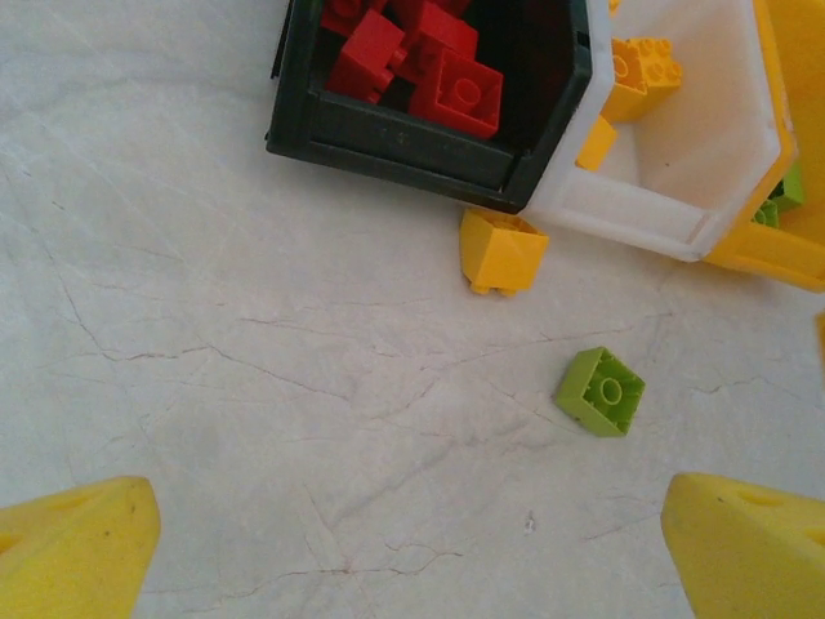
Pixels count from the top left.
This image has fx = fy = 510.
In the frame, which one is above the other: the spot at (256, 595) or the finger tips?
The finger tips appear above the spot at (256, 595) in the frame.
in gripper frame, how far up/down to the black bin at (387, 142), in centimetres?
For the arm to point straight at the black bin at (387, 142), its up/down shift in the tool frame is 4.3 cm up.
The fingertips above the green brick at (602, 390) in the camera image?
No.
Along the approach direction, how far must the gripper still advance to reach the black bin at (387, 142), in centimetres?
About 15.1 cm along the axis.
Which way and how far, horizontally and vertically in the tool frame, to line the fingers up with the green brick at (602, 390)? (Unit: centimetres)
Move the gripper 9.5 cm to the right and 6.9 cm down.
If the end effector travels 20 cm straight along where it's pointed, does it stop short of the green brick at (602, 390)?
No.
